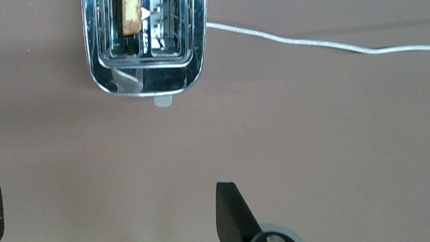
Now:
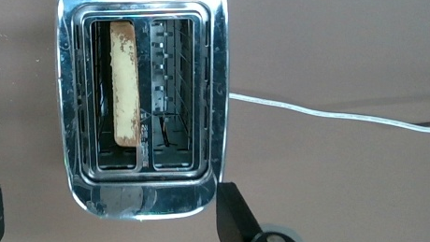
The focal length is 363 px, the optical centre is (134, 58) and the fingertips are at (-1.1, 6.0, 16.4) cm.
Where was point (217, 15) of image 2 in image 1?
out of view
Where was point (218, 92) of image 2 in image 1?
out of view
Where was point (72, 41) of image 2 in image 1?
out of view
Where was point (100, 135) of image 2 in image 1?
[112, 34]
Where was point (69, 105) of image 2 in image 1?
[90, 6]
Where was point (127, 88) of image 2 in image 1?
out of view
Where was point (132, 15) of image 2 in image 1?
out of view
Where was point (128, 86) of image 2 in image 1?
out of view
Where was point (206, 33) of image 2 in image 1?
out of view
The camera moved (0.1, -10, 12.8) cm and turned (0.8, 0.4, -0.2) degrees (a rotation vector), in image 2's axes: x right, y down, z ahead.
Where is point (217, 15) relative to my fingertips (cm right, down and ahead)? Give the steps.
In image 1: out of view, so can't triangulate
Estimated depth ≈ 30.8 cm
Right of the camera = (x - centre x) * depth / focal length = (217 - 134) * 30.8 / 363 = 7.0 cm
Down from the camera = (y - centre y) * depth / focal length = (15 - 58) * 30.8 / 363 = -3.6 cm
From the fingertips = (right, down, depth) - fingertips = (7.0, -3.6, 30.8) - (-1.1, 6.0, 16.4) = (8.1, -9.6, 14.4) cm
Would closing now pinch that exact spot? no
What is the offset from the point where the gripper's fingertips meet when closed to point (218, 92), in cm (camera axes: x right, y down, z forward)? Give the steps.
In image 1: out of view, so can't triangulate
Estimated depth ≈ 32.4 cm
Right of the camera = (x - centre x) * depth / focal length = (218 - 134) * 32.4 / 363 = 7.5 cm
Down from the camera = (y - centre y) * depth / focal length = (92 - 58) * 32.4 / 363 = 3.0 cm
From the fingertips = (right, down, depth) - fingertips = (7.5, 3.0, 32.4) - (-1.1, 6.0, 16.4) = (8.6, -3.0, 16.0) cm
Would closing now pinch that exact spot? no
